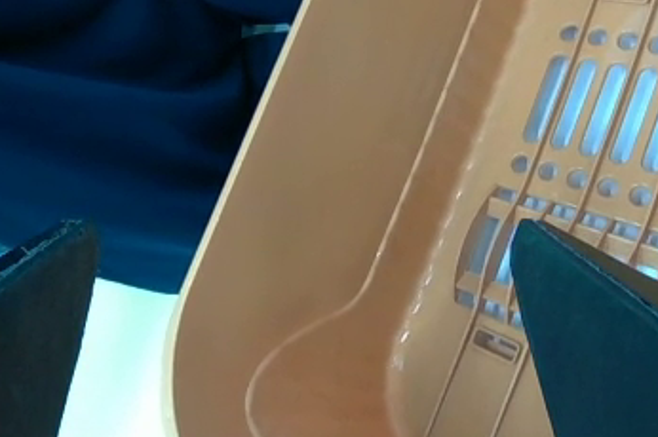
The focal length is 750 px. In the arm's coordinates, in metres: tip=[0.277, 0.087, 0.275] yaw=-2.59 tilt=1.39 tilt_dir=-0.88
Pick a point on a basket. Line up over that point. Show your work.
Basket: pixel (609, 14)
Going straight down, the gripper lands at: (645, 385)
Error right in the picture ≈ 0.020 m, after correcting for the viewing angle (in raw pixels, the point is left of the landing spot)
Error up in the picture ≈ 0.186 m
Picture right, in the arm's axes = (cos(yaw), sin(yaw)) = (cos(-2.59), sin(-2.59)) = (-0.852, -0.524)
Picture up, in the arm's axes = (-sin(yaw), cos(yaw)) = (0.524, -0.852)
Move = error right × picture right + error up × picture up = 0.020 × (-0.852, -0.524) + 0.186 × (0.524, -0.852) = (0.080, -0.169) m
New position = tip + move = (0.277, 0.087) + (0.080, -0.169) = (0.357, -0.082) m
Length of the move = √(0.080² + (-0.169)²) = 0.187 m
Lined up before moving (within 0.02 m)? 0.187 ≥ 0.02, so no
